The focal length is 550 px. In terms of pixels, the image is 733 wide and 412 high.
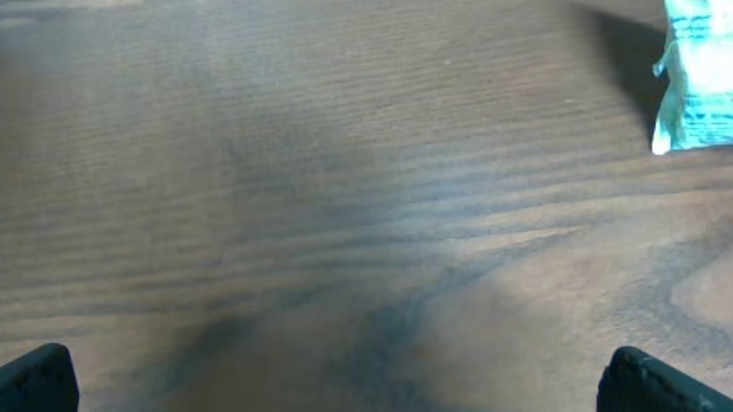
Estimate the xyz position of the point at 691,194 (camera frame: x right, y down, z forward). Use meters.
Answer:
(0.136, -0.005, 0.236)

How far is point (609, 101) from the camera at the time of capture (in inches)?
10.11

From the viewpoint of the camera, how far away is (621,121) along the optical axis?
25.2 centimetres

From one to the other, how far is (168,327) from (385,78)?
0.485 feet

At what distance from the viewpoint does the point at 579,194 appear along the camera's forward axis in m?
0.235

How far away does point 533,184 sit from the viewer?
23.7cm

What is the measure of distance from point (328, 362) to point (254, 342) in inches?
1.13

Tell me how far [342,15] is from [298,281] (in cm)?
14.4

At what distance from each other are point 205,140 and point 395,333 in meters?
0.120

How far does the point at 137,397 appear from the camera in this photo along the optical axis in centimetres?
19.5

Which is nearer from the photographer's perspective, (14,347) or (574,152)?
(14,347)

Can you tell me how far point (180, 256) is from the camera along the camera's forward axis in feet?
0.720

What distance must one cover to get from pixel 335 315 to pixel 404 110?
10.1 centimetres

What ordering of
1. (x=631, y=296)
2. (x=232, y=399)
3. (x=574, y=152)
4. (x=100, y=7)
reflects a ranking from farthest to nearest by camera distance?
(x=100, y=7), (x=574, y=152), (x=631, y=296), (x=232, y=399)

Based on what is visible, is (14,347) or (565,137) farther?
(565,137)

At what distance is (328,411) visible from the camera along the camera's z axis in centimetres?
19.5

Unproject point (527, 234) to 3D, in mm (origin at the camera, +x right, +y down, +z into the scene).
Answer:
(65, 11, 227)

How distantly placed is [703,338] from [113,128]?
259 mm

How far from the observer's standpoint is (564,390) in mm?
201

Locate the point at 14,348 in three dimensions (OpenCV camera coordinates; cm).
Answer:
(-13.4, 5.5, 20.1)

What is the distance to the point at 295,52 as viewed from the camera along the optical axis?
0.268 metres

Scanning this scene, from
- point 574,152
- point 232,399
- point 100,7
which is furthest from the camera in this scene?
point 100,7

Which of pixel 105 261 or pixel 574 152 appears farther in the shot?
pixel 574 152
